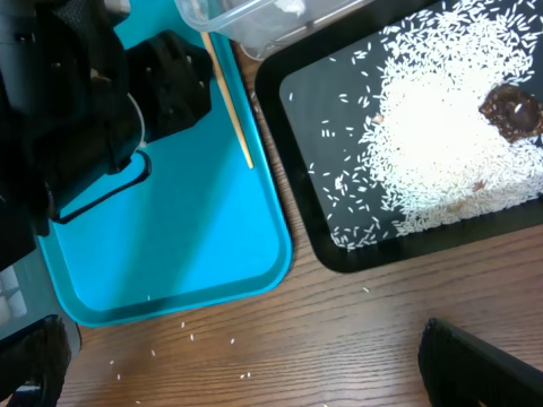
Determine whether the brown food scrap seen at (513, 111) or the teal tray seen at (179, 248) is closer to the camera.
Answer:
the brown food scrap
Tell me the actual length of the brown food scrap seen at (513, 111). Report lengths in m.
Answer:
0.043 m
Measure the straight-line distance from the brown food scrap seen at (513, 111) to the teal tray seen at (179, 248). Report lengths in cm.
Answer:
31.1 cm
